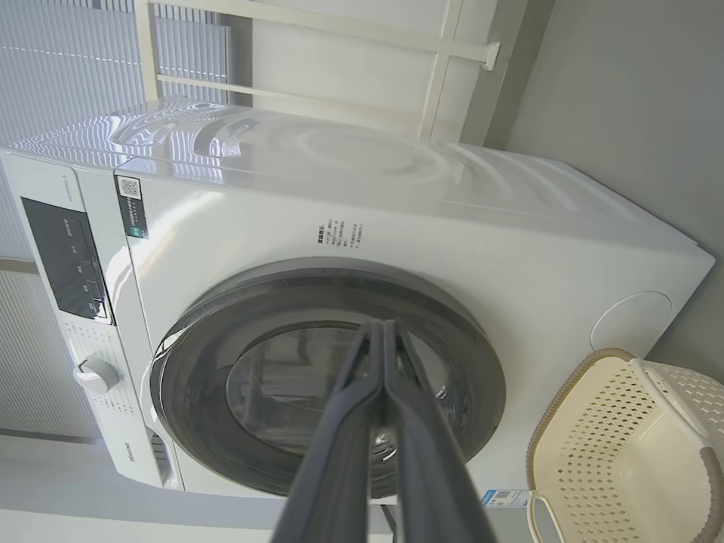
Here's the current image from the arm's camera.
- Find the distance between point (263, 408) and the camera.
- 0.545 metres.
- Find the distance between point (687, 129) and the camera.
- 0.477 metres.
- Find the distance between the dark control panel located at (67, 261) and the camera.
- 0.407 metres.
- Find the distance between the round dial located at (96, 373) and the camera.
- 0.486 metres.
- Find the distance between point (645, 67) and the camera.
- 0.564 metres.
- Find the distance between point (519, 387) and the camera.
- 0.516 metres.
